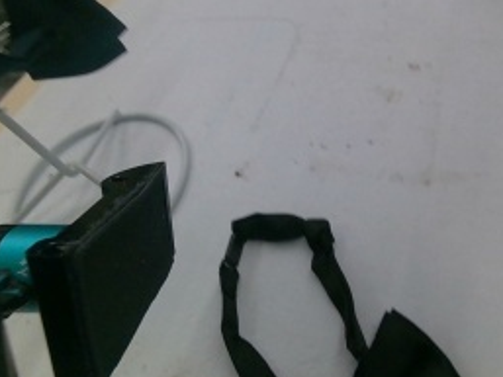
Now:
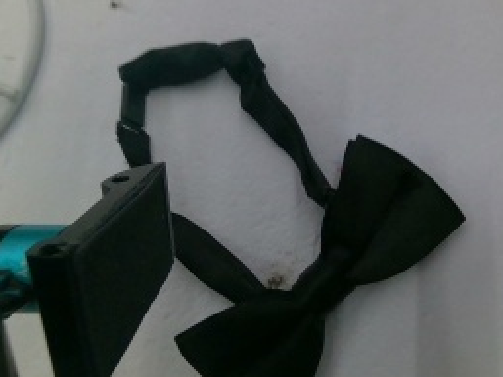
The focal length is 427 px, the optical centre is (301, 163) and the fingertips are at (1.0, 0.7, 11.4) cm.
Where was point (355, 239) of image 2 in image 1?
out of view
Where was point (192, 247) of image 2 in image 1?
[251, 370]
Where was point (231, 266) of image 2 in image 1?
out of view
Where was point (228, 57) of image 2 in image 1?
[309, 229]
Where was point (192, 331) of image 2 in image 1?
out of view
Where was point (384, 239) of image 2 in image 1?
out of view
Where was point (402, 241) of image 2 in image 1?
out of view
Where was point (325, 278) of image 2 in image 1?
out of view
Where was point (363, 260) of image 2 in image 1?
out of view
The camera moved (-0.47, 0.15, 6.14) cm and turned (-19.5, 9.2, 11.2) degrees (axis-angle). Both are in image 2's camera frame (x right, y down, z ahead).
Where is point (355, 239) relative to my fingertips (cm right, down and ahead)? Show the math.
Same point in image 1: out of view, so can't triangulate
Estimated depth ≈ 14.1 cm
Right of the camera = (x - centre x) · depth / focal length = (355 - 301) · 14.1 / 427 = 1.8 cm
Down from the camera = (y - centre y) · depth / focal length = (239 - 163) · 14.1 / 427 = 2.5 cm
From the fingertips = (right, down, depth) - fingertips = (1.8, 2.5, 14.1) - (1.0, 0.7, 11.4) = (0.8, 1.8, 2.7) cm
Would the fingertips close on that exact spot? no
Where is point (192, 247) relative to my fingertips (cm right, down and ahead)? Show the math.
Same point in image 1: (251, 370)
Lens distortion: small, but the parallax is too slight for a reliable depth
Estimated depth ≈ 15.6 cm
Right of the camera = (x - centre x) · depth / focal length = (192 - 301) · 15.6 / 427 = -4.0 cm
Down from the camera = (y - centre y) · depth / focal length = (247 - 163) · 15.6 / 427 = 3.1 cm
From the fingertips = (right, down, depth) - fingertips = (-4.0, 3.1, 15.6) - (1.0, 0.7, 11.4) = (-5.0, 2.4, 4.2) cm
Would the fingertips close on that exact spot? no
